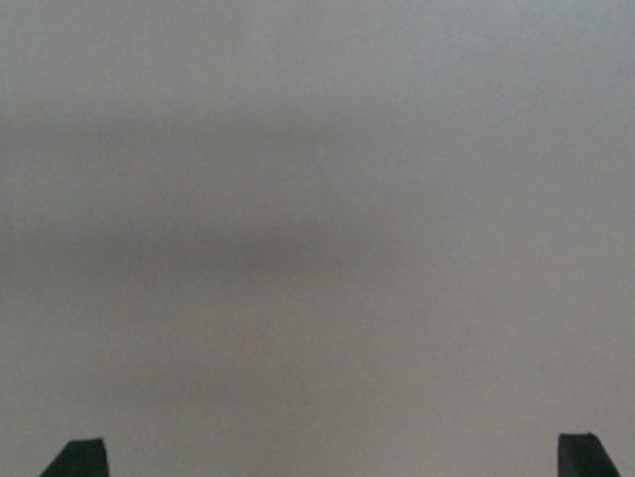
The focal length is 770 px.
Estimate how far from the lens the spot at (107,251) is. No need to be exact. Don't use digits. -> sixty-four centimetres
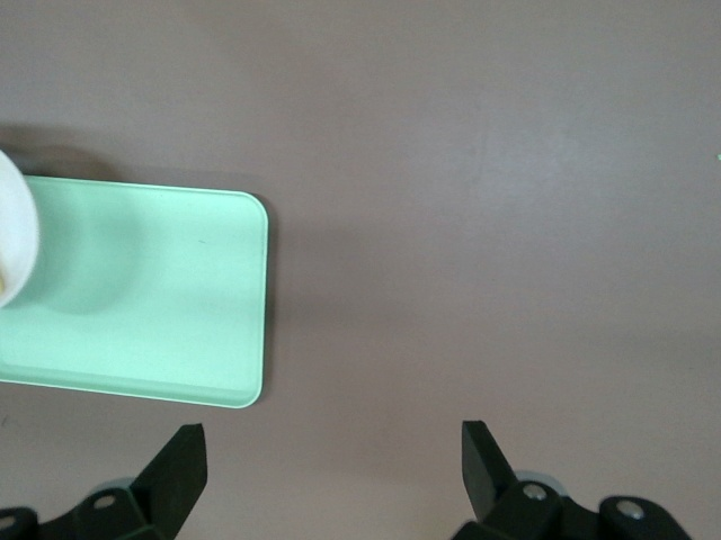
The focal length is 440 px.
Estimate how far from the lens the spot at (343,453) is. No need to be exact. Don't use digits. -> fifty-five centimetres
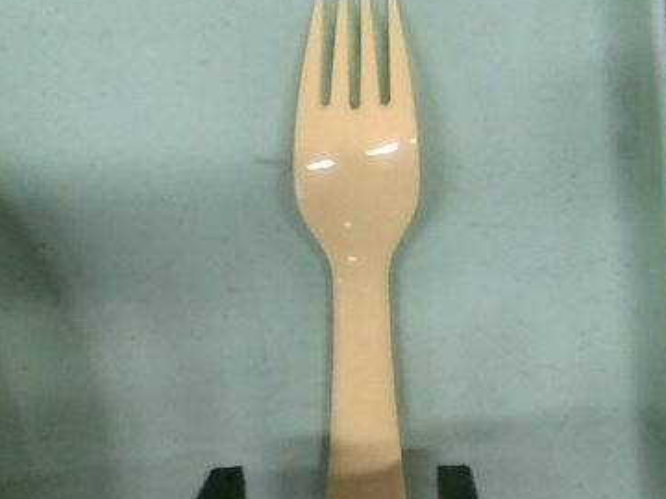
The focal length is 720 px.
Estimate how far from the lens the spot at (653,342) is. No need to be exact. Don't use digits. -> fifteen centimetres
